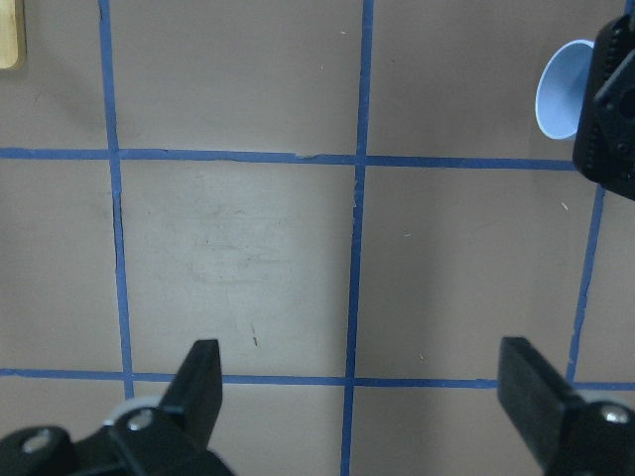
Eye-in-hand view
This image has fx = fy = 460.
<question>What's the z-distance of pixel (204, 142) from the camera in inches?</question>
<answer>Roughly 17.6 inches.</answer>
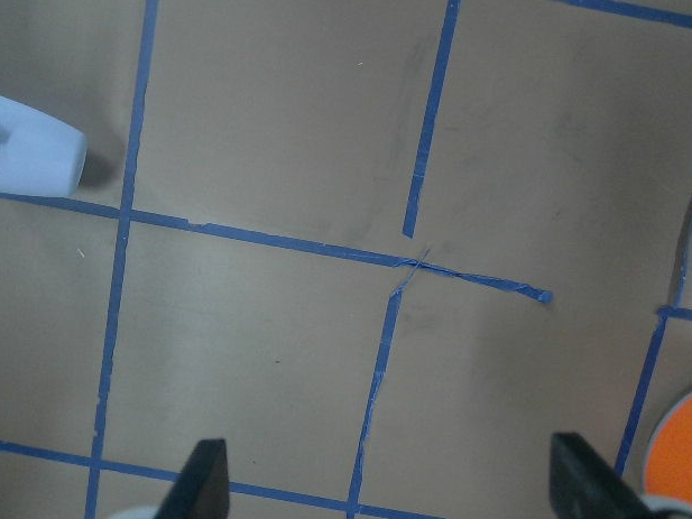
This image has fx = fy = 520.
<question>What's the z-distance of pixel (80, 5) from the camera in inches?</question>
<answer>Roughly 16.8 inches.</answer>
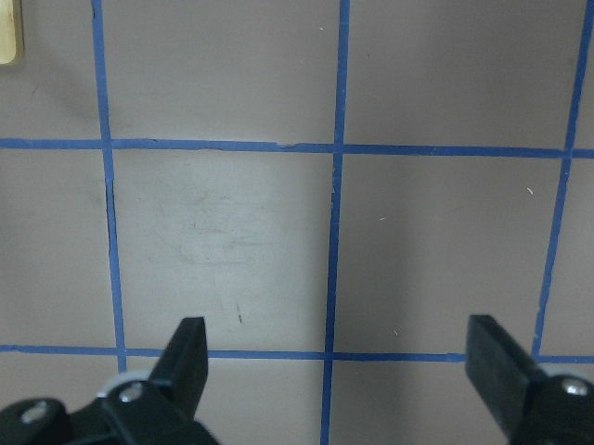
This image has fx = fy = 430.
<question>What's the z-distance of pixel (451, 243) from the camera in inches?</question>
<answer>Roughly 18.6 inches.</answer>
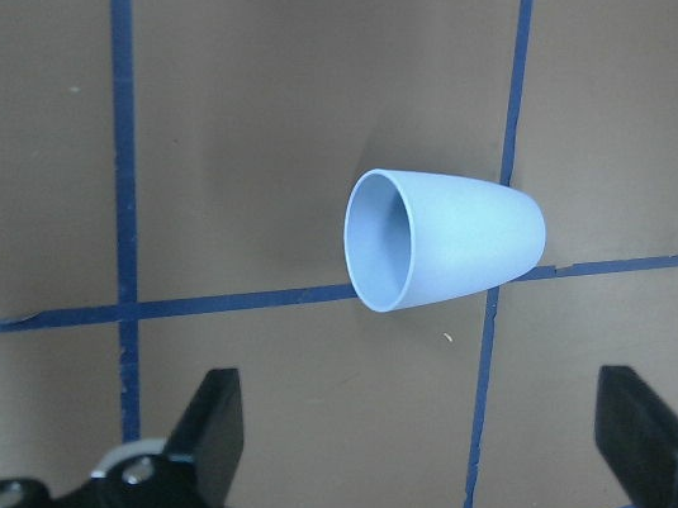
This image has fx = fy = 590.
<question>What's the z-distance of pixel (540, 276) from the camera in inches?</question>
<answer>Roughly 16.9 inches.</answer>
